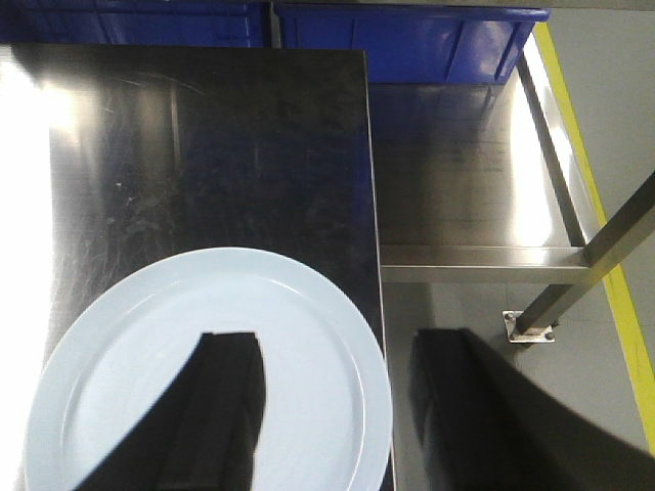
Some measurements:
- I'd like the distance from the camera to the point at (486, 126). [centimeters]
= 100.7
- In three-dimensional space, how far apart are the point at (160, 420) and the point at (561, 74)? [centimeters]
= 192.3
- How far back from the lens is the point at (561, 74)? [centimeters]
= 173.4
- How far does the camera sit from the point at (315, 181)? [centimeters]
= 37.2
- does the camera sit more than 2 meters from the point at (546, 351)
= nope
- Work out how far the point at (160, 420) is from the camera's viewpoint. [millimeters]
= 84
